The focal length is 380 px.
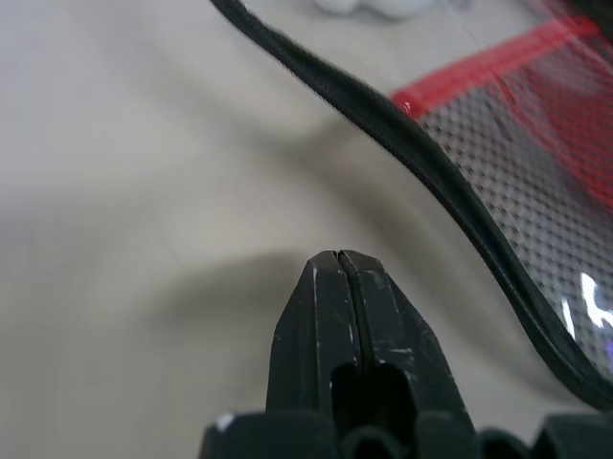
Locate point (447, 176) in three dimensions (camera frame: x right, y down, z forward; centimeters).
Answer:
(4.0, -1.6, 10.7)

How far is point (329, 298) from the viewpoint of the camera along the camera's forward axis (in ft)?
0.230

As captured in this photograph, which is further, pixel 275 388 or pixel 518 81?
pixel 518 81

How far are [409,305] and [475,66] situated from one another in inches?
5.19

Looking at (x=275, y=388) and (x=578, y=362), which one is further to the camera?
(x=578, y=362)

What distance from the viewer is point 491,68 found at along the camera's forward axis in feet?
0.518

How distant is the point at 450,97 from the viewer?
0.481 feet

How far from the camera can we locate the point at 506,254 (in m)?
0.107

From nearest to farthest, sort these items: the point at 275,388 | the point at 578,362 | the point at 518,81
the point at 275,388
the point at 578,362
the point at 518,81

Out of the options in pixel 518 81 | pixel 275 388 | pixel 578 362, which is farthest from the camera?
pixel 518 81

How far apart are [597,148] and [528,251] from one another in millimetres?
57

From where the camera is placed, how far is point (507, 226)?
12.9 centimetres

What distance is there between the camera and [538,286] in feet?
0.401

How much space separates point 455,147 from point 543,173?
1.45 inches

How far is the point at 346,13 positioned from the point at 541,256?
0.132m

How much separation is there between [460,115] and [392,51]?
0.050 meters

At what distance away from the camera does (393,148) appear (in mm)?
110

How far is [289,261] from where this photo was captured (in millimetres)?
125

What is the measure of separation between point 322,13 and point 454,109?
7.9 cm

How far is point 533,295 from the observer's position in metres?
0.105

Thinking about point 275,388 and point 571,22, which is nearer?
point 275,388

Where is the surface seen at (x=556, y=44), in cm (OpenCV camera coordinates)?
(11.0, -8.3, 16.4)

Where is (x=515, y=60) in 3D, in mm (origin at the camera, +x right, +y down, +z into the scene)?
(90, -74, 161)
